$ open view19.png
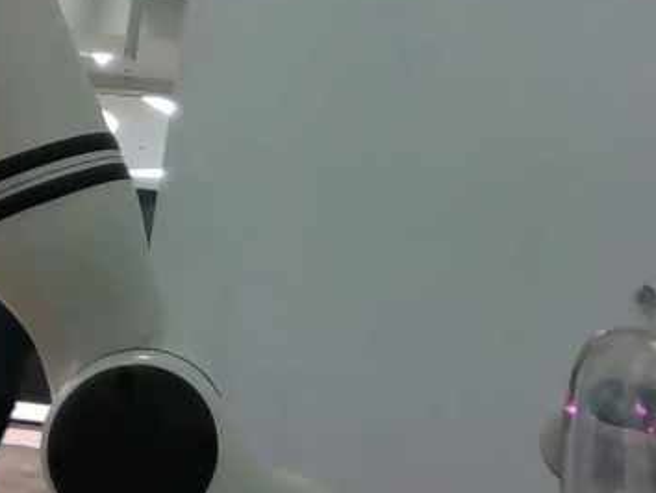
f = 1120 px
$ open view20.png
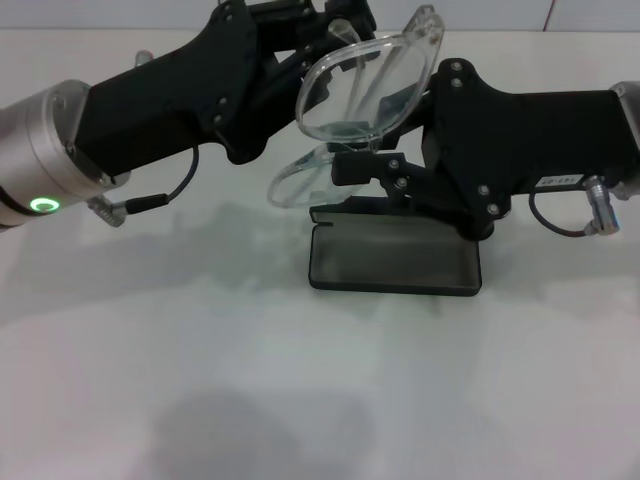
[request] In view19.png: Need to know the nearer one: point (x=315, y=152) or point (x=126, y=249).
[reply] Point (x=126, y=249), I think.
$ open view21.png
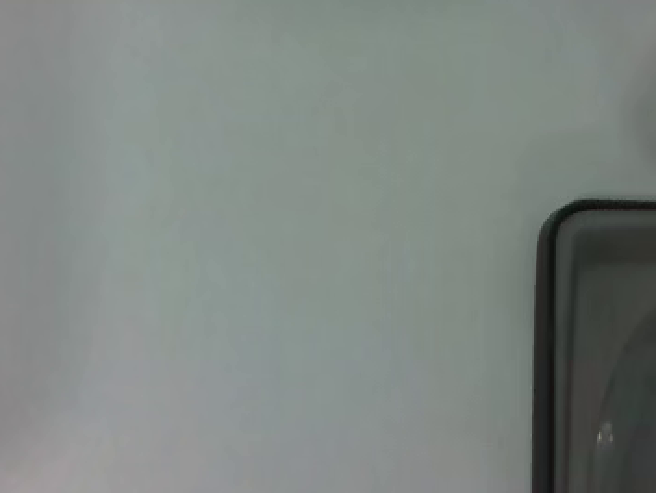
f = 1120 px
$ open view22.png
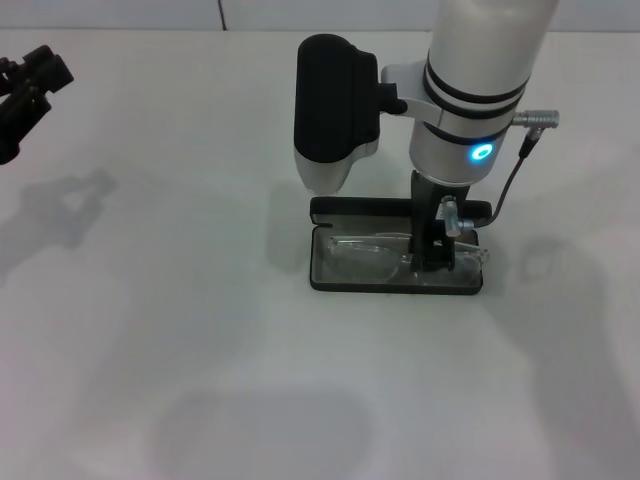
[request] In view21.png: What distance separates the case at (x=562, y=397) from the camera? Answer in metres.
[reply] I'd estimate 0.237 metres.
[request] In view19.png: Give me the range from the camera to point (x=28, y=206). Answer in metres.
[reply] Depth: 0.423 metres.
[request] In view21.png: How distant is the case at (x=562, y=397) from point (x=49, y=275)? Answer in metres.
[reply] Approximately 0.111 metres.
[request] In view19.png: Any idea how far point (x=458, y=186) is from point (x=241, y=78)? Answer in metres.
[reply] It comes to 0.171 metres.
